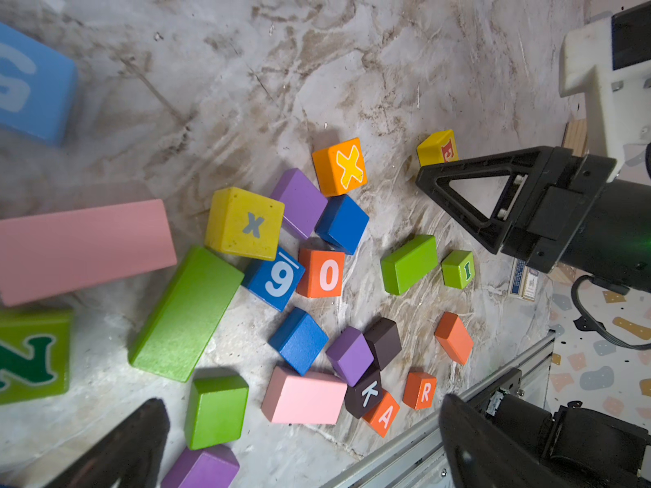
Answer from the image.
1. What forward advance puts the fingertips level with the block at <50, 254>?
approximately 0.032 metres
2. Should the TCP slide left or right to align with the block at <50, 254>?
left
